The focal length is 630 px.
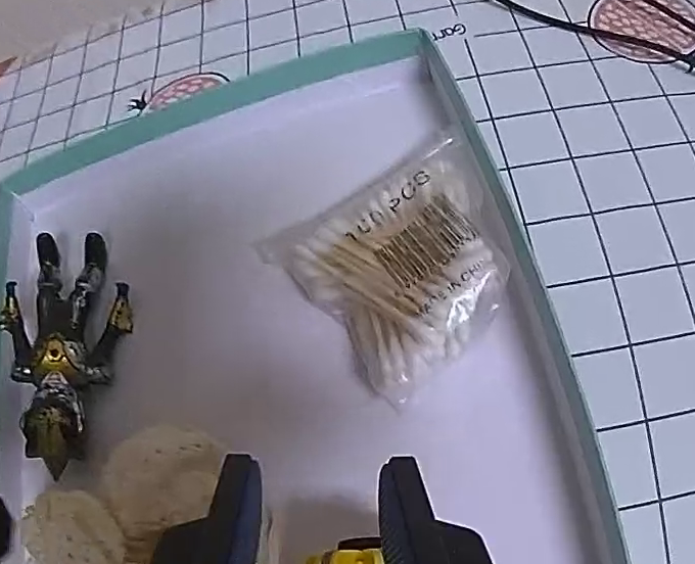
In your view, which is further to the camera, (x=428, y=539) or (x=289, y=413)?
(x=289, y=413)

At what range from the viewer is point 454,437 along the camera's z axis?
0.215 m

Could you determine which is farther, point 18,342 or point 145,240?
point 145,240

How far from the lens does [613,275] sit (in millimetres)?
231

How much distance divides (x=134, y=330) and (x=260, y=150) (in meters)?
0.103

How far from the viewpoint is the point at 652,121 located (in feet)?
0.852

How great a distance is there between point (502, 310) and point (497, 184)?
0.153ft

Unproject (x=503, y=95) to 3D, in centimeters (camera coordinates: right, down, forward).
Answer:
(7.4, -8.8, 28.3)

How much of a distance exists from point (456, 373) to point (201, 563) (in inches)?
6.02

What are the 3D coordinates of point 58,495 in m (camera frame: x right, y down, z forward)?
(-0.097, 0.072, 0.188)

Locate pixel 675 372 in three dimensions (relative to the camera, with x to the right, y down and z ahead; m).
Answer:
(0.122, 0.032, 0.209)

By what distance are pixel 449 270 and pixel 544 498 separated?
0.277 feet

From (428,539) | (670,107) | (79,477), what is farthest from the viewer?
(670,107)

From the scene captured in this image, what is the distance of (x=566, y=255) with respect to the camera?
240 mm

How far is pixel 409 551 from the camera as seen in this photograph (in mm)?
88

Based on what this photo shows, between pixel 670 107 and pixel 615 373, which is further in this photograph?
pixel 670 107

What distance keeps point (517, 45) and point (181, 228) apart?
19.0 centimetres

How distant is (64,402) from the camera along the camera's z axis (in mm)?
224

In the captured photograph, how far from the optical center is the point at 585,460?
0.604 feet

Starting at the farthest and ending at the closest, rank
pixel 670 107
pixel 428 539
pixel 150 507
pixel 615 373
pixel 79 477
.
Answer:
pixel 670 107 > pixel 79 477 > pixel 615 373 > pixel 150 507 > pixel 428 539

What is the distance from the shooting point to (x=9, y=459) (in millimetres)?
237

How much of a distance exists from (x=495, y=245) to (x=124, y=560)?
160mm

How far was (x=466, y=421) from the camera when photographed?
217 millimetres
